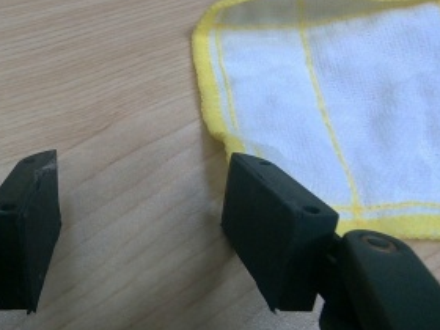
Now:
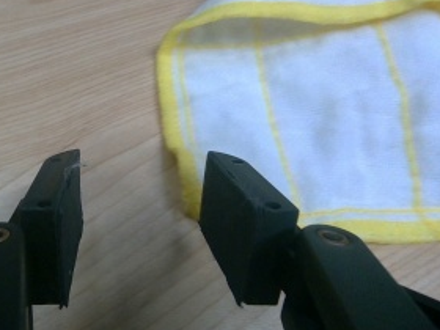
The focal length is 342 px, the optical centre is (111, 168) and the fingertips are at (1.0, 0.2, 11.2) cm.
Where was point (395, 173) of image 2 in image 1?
out of view
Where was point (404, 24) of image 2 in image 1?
out of view
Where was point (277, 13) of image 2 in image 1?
out of view
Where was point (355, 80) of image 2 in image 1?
[417, 62]
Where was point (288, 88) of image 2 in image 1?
[339, 71]
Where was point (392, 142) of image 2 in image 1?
out of view
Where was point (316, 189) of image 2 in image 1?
[376, 180]
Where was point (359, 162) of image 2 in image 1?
[423, 151]
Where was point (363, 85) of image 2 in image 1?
[426, 67]
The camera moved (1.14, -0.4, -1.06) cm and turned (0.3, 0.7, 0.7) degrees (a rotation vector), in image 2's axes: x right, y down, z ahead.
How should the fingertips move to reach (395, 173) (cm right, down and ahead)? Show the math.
Same point in image 1: out of view, so can't triangulate
Depth by eye ≈ 12.3 cm
Right of the camera = (x - centre x) · depth / focal length = (395 - 111) · 12.3 / 342 = 10.2 cm
Down from the camera = (y - centre y) · depth / focal length = (173 - 168) · 12.3 / 342 = 0.2 cm
From the fingertips = (right, down, depth) - fingertips = (10.2, 0.2, 12.3) - (1.0, 0.2, 11.2) = (9.2, 0.0, 1.1) cm
Is that point where the fingertips would close? no
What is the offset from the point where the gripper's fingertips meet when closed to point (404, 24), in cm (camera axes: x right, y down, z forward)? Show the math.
Same point in image 1: out of view, so can't triangulate
Depth by eye ≈ 13.3 cm
Right of the camera = (x - centre x) · depth / focal length = (404 - 111) · 13.3 / 342 = 11.4 cm
Down from the camera = (y - centre y) · depth / focal length = (24 - 168) · 13.3 / 342 = -5.6 cm
From the fingertips = (right, down, depth) - fingertips = (11.4, -5.6, 13.3) - (1.0, 0.2, 11.2) = (10.4, -5.8, 2.1) cm
Is that point where the fingertips would close? no
